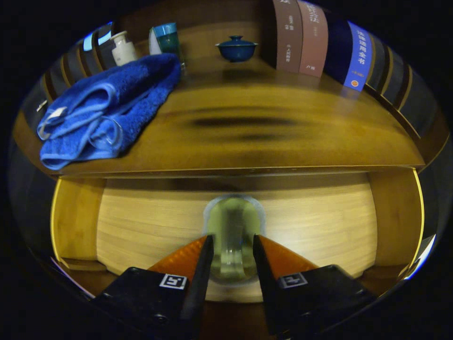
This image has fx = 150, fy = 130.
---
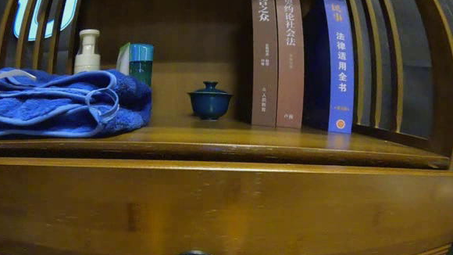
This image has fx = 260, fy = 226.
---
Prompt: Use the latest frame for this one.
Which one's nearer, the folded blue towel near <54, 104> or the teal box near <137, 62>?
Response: the folded blue towel

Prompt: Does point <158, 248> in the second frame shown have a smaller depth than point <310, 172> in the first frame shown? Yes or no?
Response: no

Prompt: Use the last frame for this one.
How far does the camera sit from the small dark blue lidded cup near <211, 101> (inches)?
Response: 15.7 inches

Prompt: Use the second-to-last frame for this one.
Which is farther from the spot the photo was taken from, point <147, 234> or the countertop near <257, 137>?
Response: point <147, 234>

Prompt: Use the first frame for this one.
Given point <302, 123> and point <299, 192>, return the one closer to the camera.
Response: point <302, 123>

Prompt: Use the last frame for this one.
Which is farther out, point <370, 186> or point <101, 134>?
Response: point <101, 134>

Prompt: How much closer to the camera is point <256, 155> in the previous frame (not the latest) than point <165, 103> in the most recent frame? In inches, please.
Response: 16.2 inches

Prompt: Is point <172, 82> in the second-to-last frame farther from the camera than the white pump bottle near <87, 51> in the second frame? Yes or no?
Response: no

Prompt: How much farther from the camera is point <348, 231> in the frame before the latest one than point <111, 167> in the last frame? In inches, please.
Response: 1.0 inches

